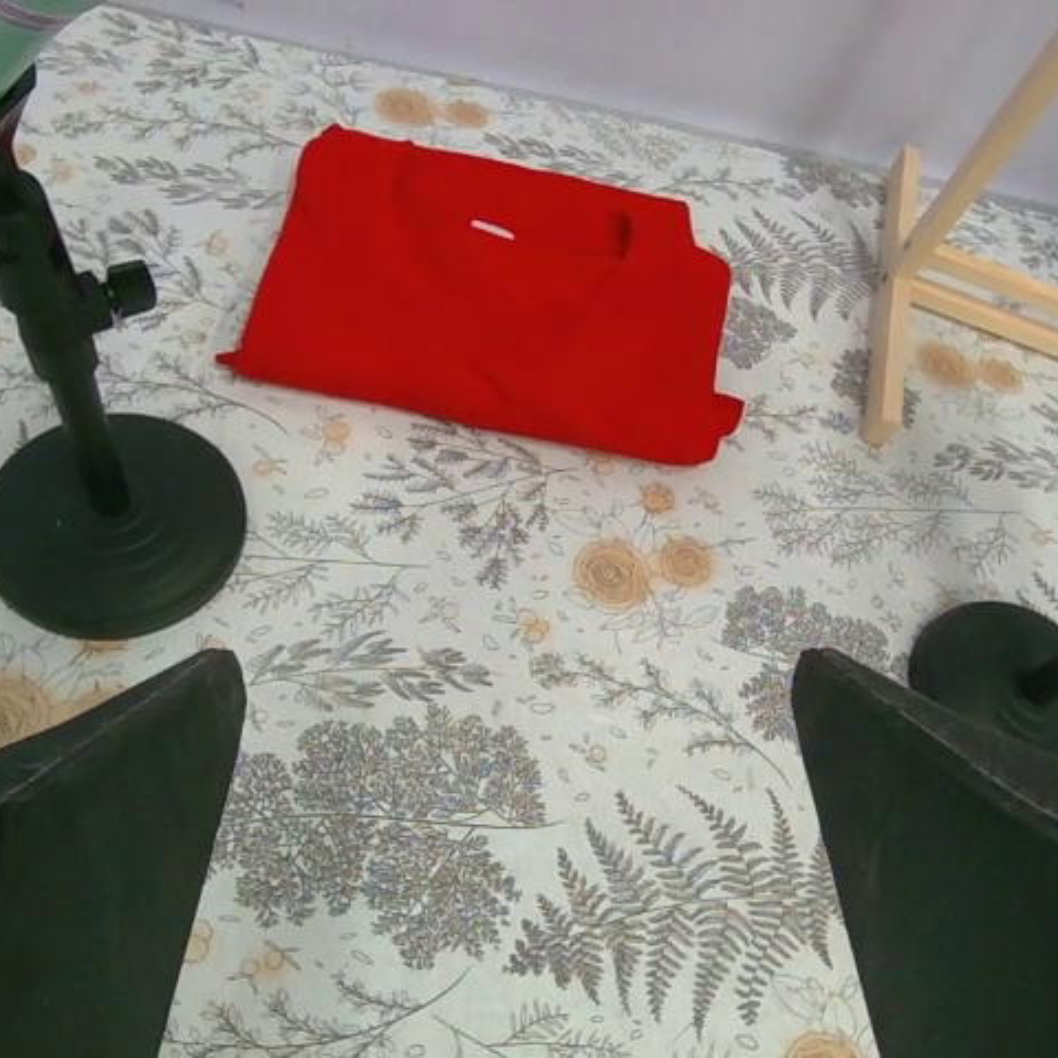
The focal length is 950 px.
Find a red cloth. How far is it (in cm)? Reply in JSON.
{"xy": [543, 331], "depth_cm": 51.4}
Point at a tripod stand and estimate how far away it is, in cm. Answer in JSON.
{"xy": [115, 508], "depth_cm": 40.7}
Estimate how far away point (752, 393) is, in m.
0.556
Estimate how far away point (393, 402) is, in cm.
49.0
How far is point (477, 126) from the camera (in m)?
0.625
